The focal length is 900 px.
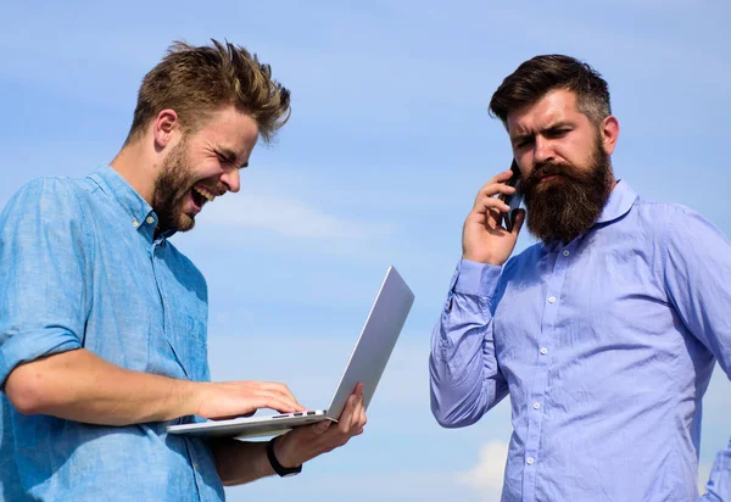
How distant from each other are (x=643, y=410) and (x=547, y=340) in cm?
53

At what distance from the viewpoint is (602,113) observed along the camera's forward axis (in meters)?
4.50

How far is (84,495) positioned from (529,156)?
2.56m

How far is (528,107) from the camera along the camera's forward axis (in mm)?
4434

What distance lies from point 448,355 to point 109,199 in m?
1.75

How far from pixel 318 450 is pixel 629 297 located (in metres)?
1.55

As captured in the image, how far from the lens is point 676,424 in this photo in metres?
3.75

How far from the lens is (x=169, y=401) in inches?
134

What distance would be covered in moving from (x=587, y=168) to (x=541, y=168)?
219 mm

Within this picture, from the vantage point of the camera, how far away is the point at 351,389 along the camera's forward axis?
3812 millimetres

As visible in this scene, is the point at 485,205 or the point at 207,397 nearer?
the point at 207,397

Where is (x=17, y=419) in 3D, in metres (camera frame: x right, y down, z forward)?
(-1.32, 0.64, 3.43)

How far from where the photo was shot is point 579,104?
441 centimetres

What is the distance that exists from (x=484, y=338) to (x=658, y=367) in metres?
0.89

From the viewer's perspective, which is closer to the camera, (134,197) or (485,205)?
(134,197)

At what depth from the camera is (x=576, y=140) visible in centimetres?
436

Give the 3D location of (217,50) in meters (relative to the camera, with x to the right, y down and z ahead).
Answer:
(-0.72, -0.98, 4.39)

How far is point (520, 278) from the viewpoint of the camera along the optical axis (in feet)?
14.6

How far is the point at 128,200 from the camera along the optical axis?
3.79m

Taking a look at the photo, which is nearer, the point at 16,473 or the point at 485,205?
the point at 16,473

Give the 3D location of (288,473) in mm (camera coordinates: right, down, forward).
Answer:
(-359, 1032, 4184)
